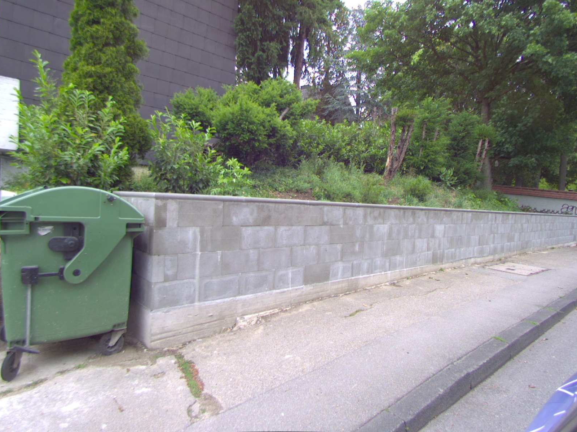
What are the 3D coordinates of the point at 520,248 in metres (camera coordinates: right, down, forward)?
(6.59, 0.90, 10.31)

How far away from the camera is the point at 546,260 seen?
9227 millimetres

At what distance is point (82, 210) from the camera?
9.18 feet

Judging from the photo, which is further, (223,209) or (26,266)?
(223,209)

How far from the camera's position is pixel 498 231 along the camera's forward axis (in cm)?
910

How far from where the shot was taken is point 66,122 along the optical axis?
459 cm

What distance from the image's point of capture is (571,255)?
1054 cm

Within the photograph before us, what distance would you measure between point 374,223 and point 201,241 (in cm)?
297

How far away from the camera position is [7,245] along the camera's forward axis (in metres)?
2.57

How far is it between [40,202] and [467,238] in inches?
307

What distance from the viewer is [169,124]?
4.96 meters

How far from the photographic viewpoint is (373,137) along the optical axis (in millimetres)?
11635

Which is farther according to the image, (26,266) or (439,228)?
(439,228)

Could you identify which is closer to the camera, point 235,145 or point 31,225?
point 31,225

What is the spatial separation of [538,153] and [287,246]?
58.7 feet

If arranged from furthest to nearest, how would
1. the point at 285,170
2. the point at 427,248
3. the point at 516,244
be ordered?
the point at 516,244, the point at 285,170, the point at 427,248

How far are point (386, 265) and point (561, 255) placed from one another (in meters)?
7.86

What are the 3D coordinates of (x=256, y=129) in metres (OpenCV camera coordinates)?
(-0.55, -1.44, 6.13)

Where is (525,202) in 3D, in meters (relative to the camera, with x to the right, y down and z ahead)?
(11.47, -0.62, 17.50)

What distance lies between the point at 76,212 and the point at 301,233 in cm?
255

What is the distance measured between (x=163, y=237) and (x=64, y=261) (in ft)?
2.69

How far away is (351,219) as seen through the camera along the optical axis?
5.20 m

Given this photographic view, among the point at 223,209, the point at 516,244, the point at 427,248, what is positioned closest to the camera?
the point at 223,209
